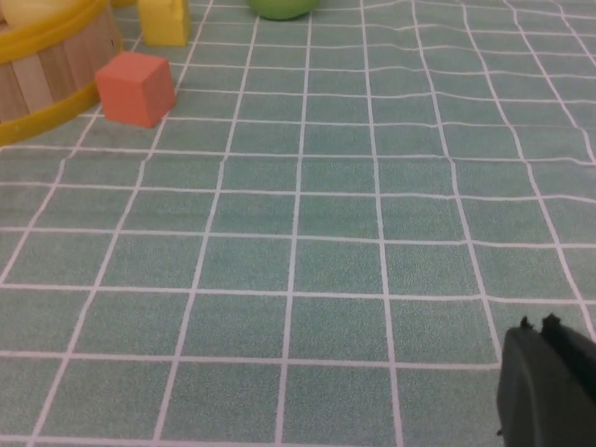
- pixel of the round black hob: not visible
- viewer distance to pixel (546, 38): 19 inches
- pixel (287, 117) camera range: 16 inches
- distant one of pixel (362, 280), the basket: the basket
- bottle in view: NO
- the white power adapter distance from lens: white power adapter not visible
